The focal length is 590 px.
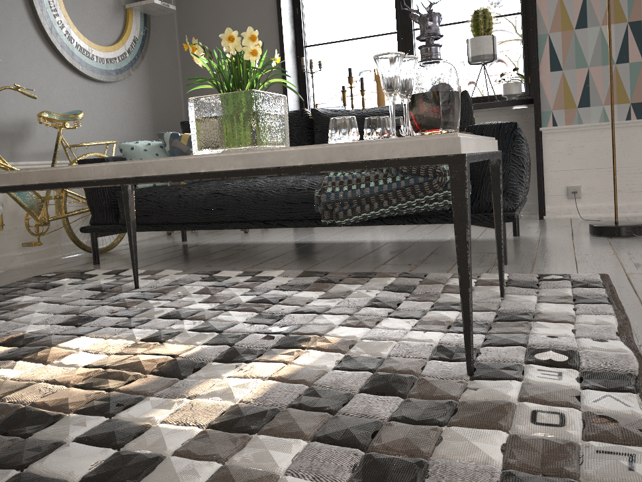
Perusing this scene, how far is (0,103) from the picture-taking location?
3.23 meters

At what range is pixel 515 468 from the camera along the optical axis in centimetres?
84

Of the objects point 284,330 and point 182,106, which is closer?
point 284,330

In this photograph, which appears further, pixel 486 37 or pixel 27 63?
pixel 486 37

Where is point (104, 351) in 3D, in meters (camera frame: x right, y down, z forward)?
(-0.57, 0.29, 1.56)

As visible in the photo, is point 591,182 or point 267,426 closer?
point 267,426

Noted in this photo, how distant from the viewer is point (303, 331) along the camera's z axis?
1583 mm

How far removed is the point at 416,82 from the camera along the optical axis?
64.9 inches

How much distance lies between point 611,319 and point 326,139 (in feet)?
6.41

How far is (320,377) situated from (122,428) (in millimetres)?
402

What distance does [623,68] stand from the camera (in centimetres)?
356

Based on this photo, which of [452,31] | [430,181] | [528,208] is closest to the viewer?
[430,181]

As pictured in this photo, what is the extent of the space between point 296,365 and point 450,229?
8.25ft

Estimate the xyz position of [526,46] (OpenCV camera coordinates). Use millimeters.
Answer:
(1401, -1323, 3923)

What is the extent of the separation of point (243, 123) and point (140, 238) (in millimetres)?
2913

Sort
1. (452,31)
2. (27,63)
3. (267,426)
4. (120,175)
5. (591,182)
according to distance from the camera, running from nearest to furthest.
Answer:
1. (267,426)
2. (120,175)
3. (27,63)
4. (591,182)
5. (452,31)

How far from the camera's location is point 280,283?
2274 mm

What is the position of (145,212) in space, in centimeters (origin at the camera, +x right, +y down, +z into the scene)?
(-89, -14, 297)

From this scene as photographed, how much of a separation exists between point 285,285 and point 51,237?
2018 mm

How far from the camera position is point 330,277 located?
7.51 feet

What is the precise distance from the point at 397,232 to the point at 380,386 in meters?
2.54

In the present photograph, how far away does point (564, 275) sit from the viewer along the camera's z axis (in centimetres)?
206

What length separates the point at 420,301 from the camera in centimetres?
187
